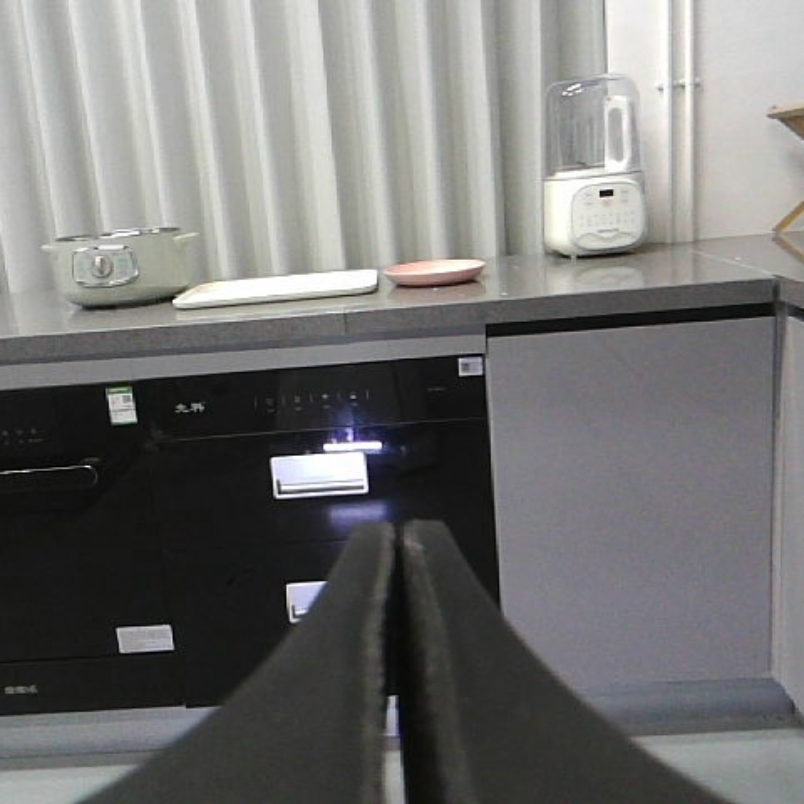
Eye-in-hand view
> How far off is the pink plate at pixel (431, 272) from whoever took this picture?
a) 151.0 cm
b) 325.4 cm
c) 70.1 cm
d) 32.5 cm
a)
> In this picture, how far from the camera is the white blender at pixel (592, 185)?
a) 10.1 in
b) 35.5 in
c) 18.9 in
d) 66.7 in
d)
